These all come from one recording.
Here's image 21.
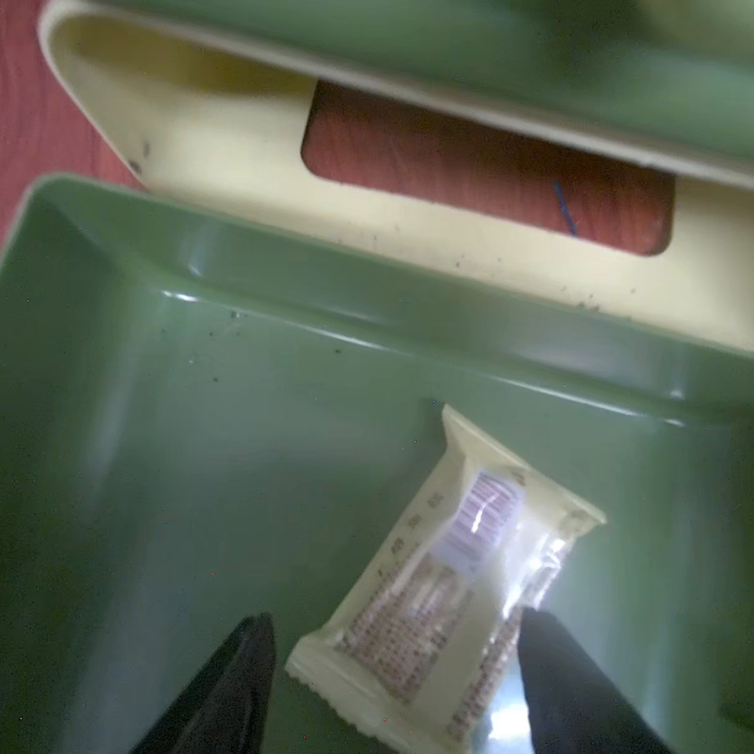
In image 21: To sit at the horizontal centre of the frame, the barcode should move left.
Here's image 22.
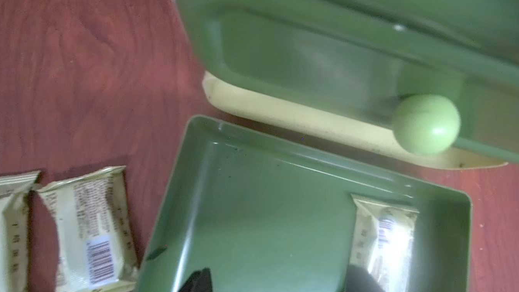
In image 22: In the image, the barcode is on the left.
